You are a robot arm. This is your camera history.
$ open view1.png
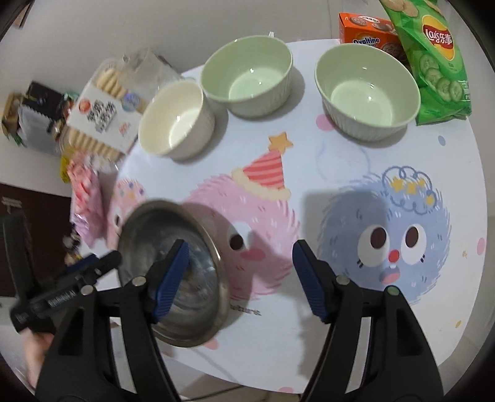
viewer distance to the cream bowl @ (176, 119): 29.2 centimetres
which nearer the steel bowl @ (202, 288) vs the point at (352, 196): the point at (352, 196)
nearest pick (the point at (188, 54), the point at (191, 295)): the point at (191, 295)
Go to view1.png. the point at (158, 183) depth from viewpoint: 28.5 centimetres
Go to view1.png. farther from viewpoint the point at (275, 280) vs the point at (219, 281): the point at (275, 280)
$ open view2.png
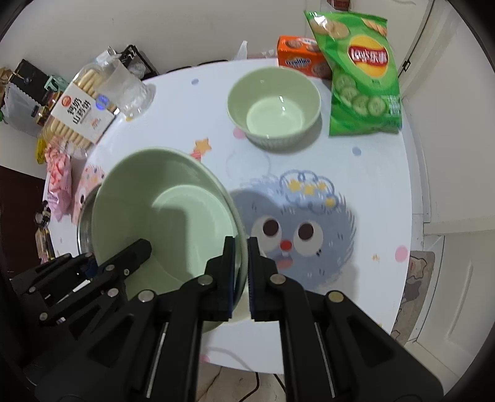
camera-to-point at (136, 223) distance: 14.1 centimetres
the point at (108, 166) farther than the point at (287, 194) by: 8.4 centimetres
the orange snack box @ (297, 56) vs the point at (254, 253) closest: the point at (254, 253)
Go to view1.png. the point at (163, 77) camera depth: 22.7 centimetres
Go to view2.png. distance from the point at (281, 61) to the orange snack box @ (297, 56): 3.1 centimetres
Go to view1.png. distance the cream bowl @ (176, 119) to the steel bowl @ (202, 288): 26.6 centimetres
